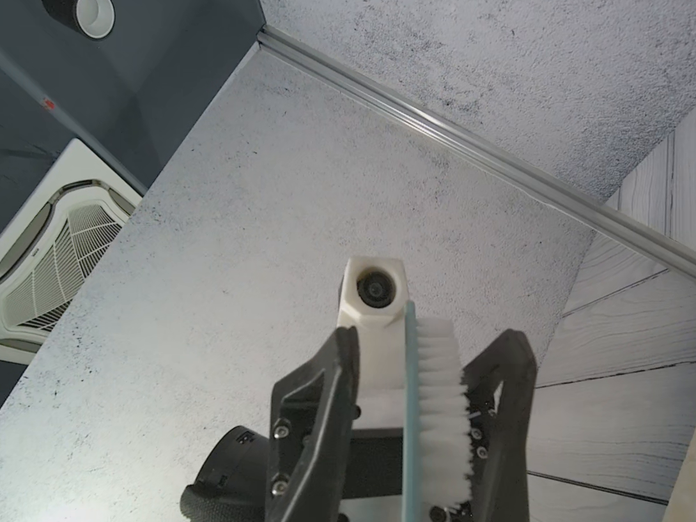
1. Estimate the distance from the camera to the point at (447, 28). (in centimeters) Format: JSON
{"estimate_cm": 66.6}
2. I want to know how far the point at (22, 458) is from the camera. (in centimeters) Format: JSON
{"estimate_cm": 70.9}
3. Camera distance of the point at (204, 292)? (in centimeters) Format: JSON
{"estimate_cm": 76.7}
4. How far is the point at (468, 308) from me, looking through this camera? (in centimeters) Format: JSON
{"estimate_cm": 72.4}
5. Quick one: the point at (657, 384) nearer the lens than the point at (243, 117)? Format: JSON
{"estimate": true}
